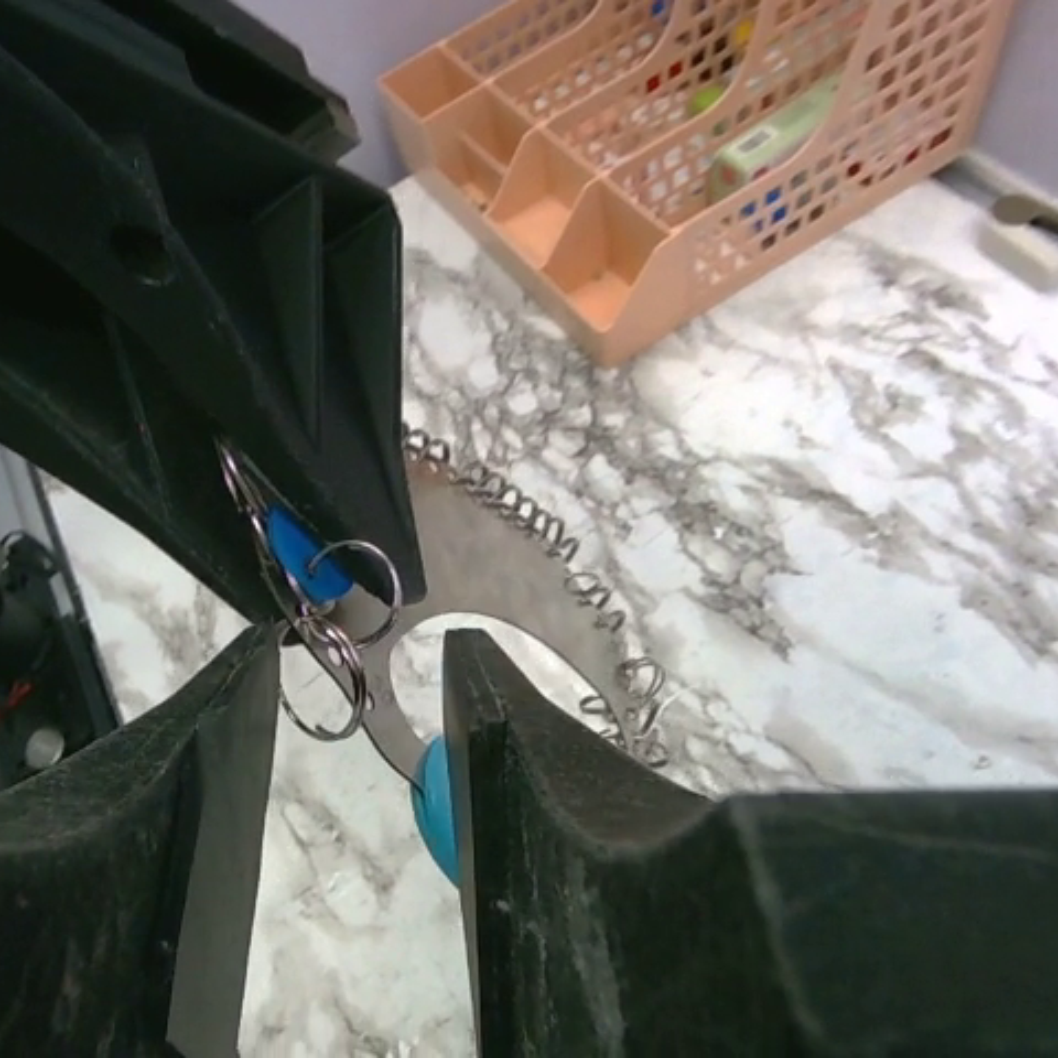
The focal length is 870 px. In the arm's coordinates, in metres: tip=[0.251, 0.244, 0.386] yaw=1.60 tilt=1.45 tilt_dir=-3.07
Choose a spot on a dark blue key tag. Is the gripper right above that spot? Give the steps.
Dark blue key tag: at (292, 545)
Where the gripper would land: (376, 660)
Offset right in the picture ≈ -0.010 m
Offset up in the picture ≈ 0.015 m
Picture right, in the arm's axes = (cos(yaw), sin(yaw)) = (cos(1.60), sin(1.60)) = (-0.029, 1.000)
Picture up, in the arm's axes = (-sin(yaw), cos(yaw)) = (-1.000, -0.029)
Move = offset right × picture right + offset up × picture up = -0.010 × (-0.029, 1.000) + 0.015 × (-1.000, -0.029) = (-0.015, -0.010) m
Goal = tip + move = (0.251, 0.244) + (-0.015, -0.010) = (0.236, 0.234) m
Distance to move = √((-0.015)² + (-0.010)²) = 0.018 m
Lined up (within 0.02 m)? 0.018 < 0.02, so yes
